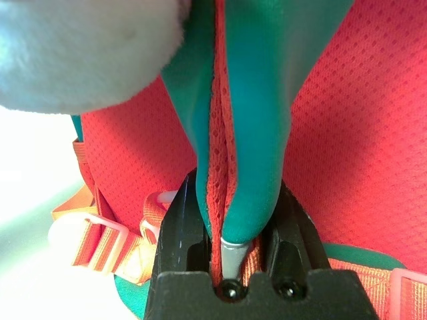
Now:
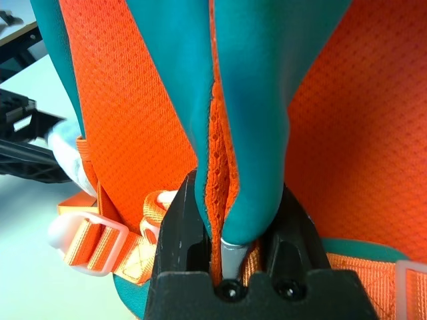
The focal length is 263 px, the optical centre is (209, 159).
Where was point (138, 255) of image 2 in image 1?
[138, 255]
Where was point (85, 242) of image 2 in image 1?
[85, 242]
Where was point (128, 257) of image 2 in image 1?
[128, 258]
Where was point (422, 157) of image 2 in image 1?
[420, 162]
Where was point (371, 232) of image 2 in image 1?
[370, 235]
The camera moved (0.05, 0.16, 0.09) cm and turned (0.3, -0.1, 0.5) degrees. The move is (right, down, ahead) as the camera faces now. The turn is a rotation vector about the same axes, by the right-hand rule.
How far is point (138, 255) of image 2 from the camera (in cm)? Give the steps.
Match in image 1: (138, 255)
Lens distortion: small
Corrected for the turn = (138, 255) rotated by (-0.3, 0.1, -0.5) degrees = (139, 257)
Parallax in y = 257 - 255 = 2 px, too small to triangulate
Depth by eye: about 14.5 cm
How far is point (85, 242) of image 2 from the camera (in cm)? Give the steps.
Match in image 1: (85, 242)
Lens distortion: small
Corrected for the turn = (85, 242) rotated by (-0.3, 0.1, -0.5) degrees = (86, 245)
Parallax in y = 245 - 242 = 3 px, too small to triangulate
Depth by eye: about 13.7 cm
